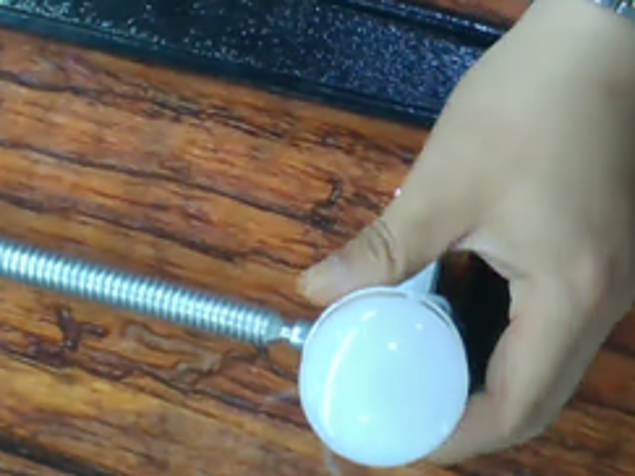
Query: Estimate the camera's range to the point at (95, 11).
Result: 0.433m
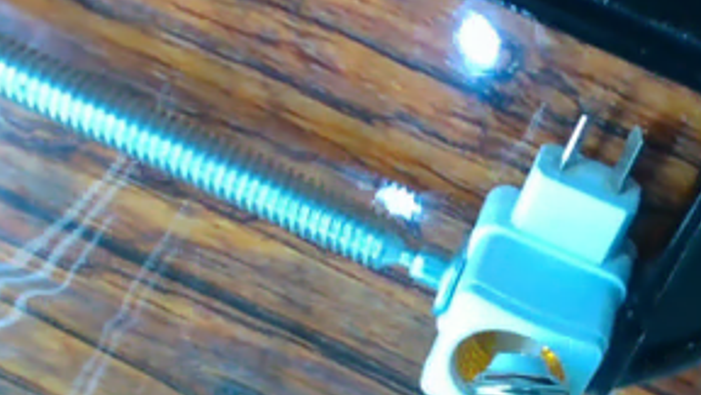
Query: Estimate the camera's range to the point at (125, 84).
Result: 0.321m
